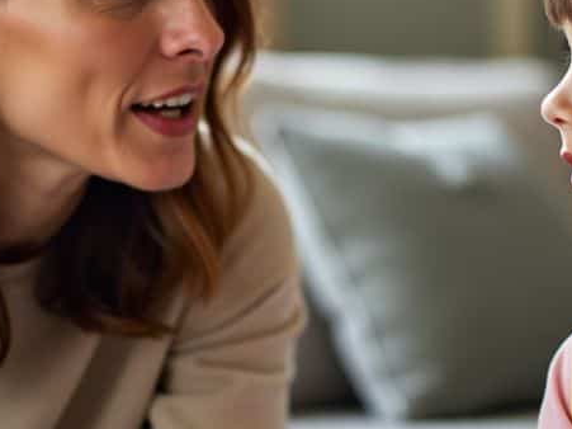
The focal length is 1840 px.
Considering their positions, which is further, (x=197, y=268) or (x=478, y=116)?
(x=478, y=116)

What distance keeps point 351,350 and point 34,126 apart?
123 cm

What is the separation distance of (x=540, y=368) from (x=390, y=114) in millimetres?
607

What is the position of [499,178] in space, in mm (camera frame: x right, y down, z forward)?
(331, -56, 2854)

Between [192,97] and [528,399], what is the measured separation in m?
1.29

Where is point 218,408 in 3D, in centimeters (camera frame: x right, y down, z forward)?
(-6, 17, 167)

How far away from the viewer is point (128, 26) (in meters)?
1.51

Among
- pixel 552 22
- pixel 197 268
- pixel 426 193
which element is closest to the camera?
pixel 552 22

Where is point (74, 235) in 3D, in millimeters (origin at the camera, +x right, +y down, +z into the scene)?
(-190, 19, 1662)

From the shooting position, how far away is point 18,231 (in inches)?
64.4

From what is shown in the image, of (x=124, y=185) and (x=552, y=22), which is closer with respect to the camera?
(x=552, y=22)

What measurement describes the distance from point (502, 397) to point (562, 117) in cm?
146

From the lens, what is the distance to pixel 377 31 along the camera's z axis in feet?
16.2

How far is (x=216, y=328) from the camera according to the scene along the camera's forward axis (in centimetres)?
169

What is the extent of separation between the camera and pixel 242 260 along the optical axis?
1.71 metres

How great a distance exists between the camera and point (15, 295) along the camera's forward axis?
1.63 metres

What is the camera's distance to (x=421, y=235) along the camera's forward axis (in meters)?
2.70

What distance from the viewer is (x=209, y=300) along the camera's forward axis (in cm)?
168

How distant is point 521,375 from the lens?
8.74 ft

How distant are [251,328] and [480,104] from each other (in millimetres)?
1579

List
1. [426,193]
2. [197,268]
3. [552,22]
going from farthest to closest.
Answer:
1. [426,193]
2. [197,268]
3. [552,22]

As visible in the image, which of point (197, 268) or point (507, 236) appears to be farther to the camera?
point (507, 236)

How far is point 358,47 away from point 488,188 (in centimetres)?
213
